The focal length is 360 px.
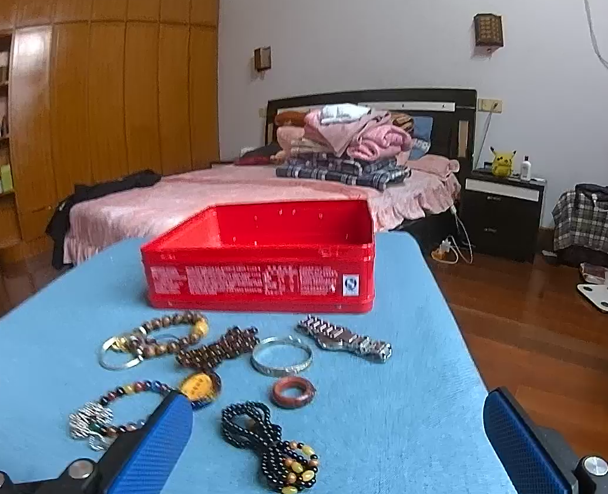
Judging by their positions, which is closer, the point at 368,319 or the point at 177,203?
the point at 368,319

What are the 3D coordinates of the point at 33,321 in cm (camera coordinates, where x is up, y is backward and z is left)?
(-7.9, -35.2, 34.1)

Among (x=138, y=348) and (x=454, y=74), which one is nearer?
(x=138, y=348)

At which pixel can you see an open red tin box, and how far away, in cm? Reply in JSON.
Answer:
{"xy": [262, 264], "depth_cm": 33.2}

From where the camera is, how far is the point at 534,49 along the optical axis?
5.666ft

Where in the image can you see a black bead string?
[274,446]

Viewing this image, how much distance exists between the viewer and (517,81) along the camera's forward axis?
6.160ft

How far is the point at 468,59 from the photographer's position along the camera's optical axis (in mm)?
2049

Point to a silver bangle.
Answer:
(281,356)

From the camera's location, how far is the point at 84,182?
110.83 inches

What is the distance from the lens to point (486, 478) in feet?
0.475

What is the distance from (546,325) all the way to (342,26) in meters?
2.650

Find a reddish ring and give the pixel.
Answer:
(293, 392)

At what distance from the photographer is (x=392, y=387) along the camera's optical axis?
230mm

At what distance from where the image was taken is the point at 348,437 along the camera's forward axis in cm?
18.9

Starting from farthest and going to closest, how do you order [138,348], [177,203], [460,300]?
[460,300]
[177,203]
[138,348]

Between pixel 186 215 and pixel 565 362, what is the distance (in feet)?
4.279

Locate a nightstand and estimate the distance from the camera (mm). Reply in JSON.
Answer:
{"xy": [503, 205], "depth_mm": 1800}

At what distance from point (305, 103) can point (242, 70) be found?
996 mm

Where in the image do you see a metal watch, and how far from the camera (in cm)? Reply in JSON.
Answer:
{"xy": [345, 339], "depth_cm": 28.0}

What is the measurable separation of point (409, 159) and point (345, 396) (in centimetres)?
215.0

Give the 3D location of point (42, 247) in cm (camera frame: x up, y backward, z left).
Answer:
(7.2, -257.9, 231.5)

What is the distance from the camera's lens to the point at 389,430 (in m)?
0.192
